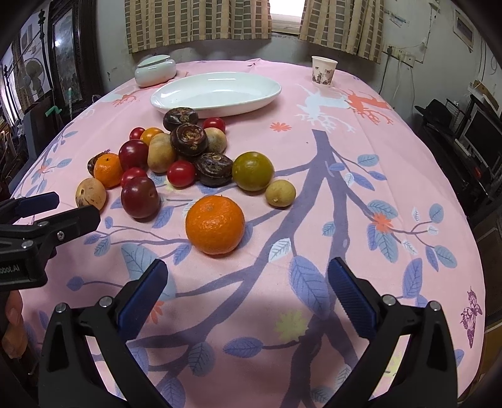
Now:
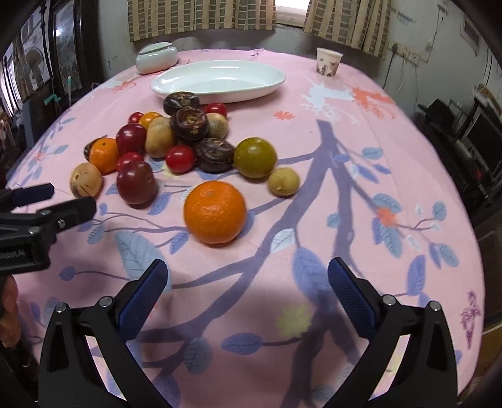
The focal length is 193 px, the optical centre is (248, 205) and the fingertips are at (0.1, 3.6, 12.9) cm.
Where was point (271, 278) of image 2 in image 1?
[269, 285]
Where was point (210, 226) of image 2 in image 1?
[210, 239]
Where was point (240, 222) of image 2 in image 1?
[239, 234]
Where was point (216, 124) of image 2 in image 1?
[215, 139]
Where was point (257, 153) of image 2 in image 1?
[253, 167]
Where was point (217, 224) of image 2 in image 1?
[216, 237]
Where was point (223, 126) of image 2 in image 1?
[221, 141]
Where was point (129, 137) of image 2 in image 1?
[131, 153]
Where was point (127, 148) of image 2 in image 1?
[130, 164]
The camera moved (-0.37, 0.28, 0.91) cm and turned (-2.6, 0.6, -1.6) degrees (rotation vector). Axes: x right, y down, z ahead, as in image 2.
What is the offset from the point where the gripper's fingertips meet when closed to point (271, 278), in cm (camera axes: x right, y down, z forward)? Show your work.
In image 1: (269, 285)
Lens distortion: small
Corrected for the turn = (269, 285) rotated by (2.6, -0.6, 1.6) degrees = (265, 275)
Disparity in x = 265 - 271 = -6 px, too small to triangulate
Estimated depth ≈ 13.1 cm
Right of the camera ≈ 1.6 cm
Down from the camera ≈ 5.3 cm
Offset = (right, down, depth) - fingertips = (1.6, 5.3, 13.1) - (0.1, 3.6, 12.9) = (1.5, 1.7, 0.2) cm
Is that point where the fingertips would close? maybe
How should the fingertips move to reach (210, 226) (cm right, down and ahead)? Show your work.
In image 1: (210, 239)
Lens distortion: small
Corrected for the turn = (210, 239) rotated by (2.6, -0.6, 1.6) degrees = (207, 229)
Disparity in x = 207 - 210 = -3 px, too small to triangulate
Estimated depth ≈ 12.2 cm
Right of the camera = (x - centre x) × depth / focal length = (210 - 248) × 12.2 / 193 = -2.4 cm
Down from the camera = (y - centre y) × depth / focal length = (226 - 205) × 12.2 / 193 = 1.3 cm
Offset = (right, down, depth) - fingertips = (-2.4, 1.3, 12.2) - (0.1, 3.6, 12.9) = (-2.5, -2.3, -0.7) cm
Is that point where the fingertips would close? no
